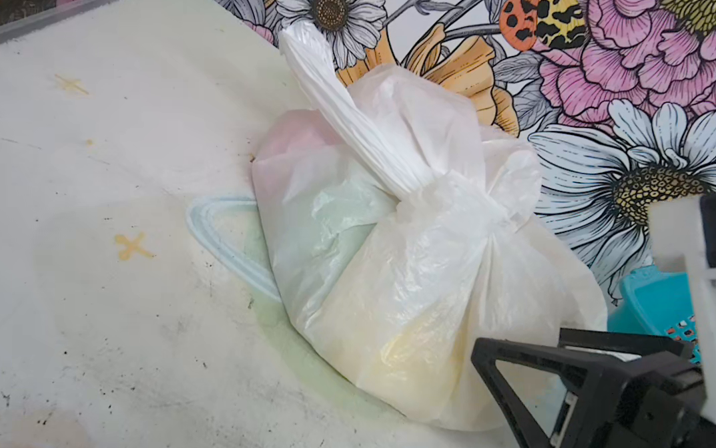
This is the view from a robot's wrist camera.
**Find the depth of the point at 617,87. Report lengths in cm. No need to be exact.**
52 centimeters

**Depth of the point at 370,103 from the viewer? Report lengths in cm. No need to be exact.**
30 centimeters

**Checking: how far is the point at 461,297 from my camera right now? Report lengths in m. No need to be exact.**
0.28 meters

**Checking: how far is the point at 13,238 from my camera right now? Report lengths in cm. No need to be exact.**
23 centimeters

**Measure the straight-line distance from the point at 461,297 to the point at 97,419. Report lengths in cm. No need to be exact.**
21 centimeters

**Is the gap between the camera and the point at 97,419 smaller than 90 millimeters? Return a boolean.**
false

